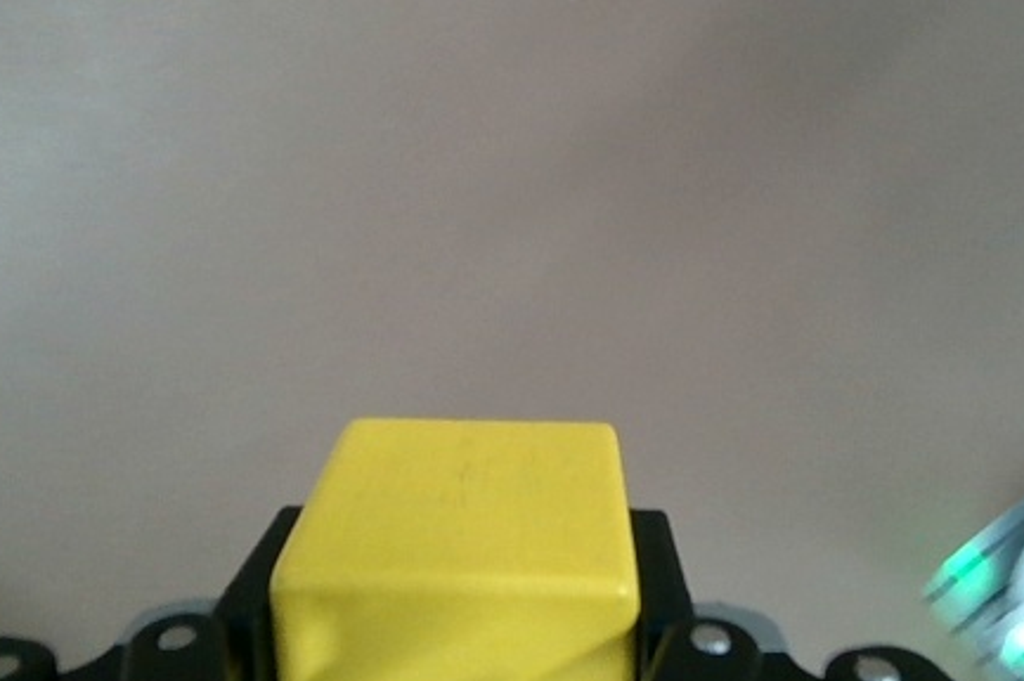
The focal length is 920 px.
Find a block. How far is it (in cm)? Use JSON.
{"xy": [455, 580], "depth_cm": 12.8}
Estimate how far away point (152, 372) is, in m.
0.505
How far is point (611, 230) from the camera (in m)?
0.530
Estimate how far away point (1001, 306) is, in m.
0.590
